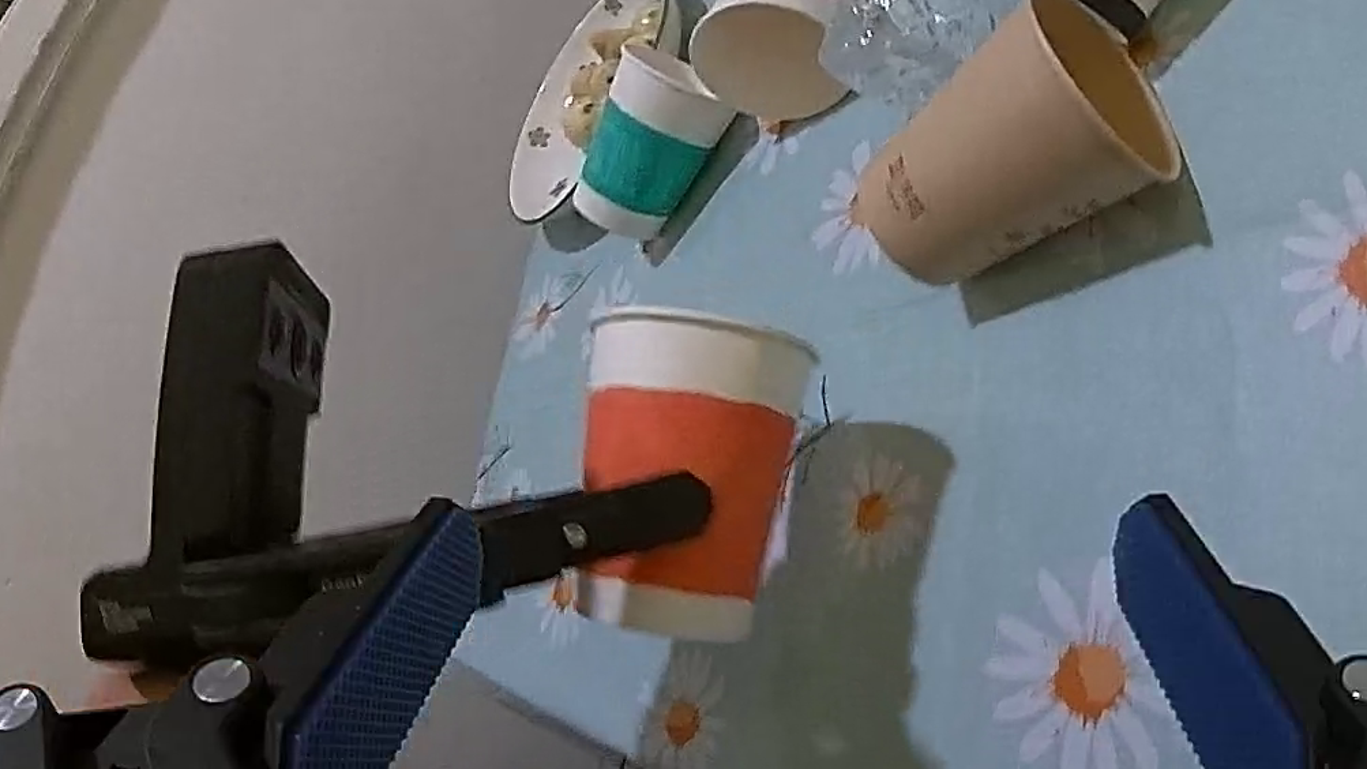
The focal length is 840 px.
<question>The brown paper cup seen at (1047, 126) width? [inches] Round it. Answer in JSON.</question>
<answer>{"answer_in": 2}</answer>
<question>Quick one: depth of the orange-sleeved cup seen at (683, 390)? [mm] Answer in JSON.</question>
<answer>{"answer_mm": 226}</answer>
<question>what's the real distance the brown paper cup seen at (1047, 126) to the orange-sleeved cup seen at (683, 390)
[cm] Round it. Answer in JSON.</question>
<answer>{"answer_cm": 12}</answer>
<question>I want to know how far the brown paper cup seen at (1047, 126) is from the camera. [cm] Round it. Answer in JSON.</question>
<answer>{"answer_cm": 21}</answer>
